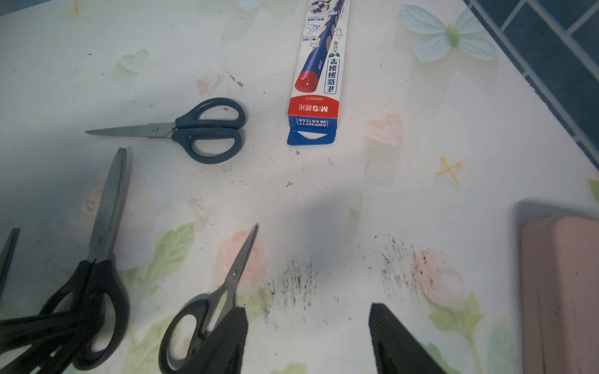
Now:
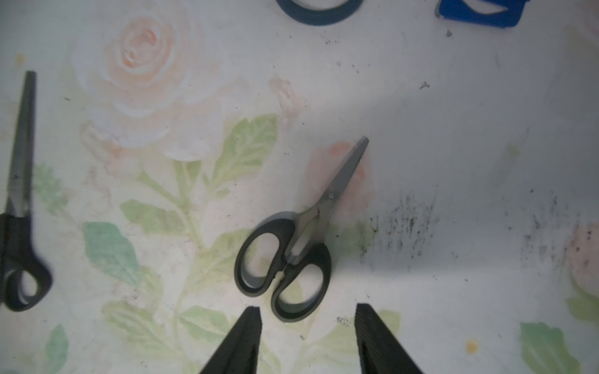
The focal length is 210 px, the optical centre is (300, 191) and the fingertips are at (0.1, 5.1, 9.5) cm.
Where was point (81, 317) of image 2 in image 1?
out of view
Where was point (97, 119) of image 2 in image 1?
[60, 252]
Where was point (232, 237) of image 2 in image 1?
[161, 326]
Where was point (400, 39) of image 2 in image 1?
[269, 160]
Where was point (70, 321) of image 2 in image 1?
out of view
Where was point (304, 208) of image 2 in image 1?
[216, 287]
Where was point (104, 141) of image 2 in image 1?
[63, 268]
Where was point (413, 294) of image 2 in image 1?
[311, 342]
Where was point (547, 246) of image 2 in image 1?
[399, 275]
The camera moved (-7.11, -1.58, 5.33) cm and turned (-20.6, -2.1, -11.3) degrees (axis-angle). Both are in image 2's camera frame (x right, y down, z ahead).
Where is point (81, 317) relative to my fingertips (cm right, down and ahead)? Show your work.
In image 1: out of view, so can't triangulate
Estimated depth ≈ 14.8 cm
Right of the camera ≈ -15.5 cm
Down from the camera ≈ 8.3 cm
Offset = (right, down, depth) − fingertips = (-15.5, 8.3, 14.8) − (0.1, 5.1, 9.5) = (-15.6, 3.2, 5.3) cm
Between the fingers? no
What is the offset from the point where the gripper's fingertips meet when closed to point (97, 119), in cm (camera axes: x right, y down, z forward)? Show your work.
In image 1: (60, 252)
Lens distortion: small
Corrected for the turn = (60, 252) rotated by (20.6, 2.1, 11.3) degrees = (77, 129)
Shift in x = 77 − 97 = -20 px
Pixels from centre = 77 − 300 = -223 px
Depth = (focal length × move right − pixels from centre × move ahead) ÷ shift = (210 × (-7.11) − (-223) × 5.33) ÷ (-20) = (-1493.1 − (-1188.59)) ÷ (-20) = -304.51 ÷ (-20) = 15.2 cm
Right of the camera ≈ -14.7 cm
Down from the camera ≈ -4.9 cm
Offset = (right, down, depth) − fingertips = (-14.7, -4.9, 15.2) − (0.1, 5.1, 9.5) = (-14.8, -10.0, 5.7) cm
Between the fingers? no
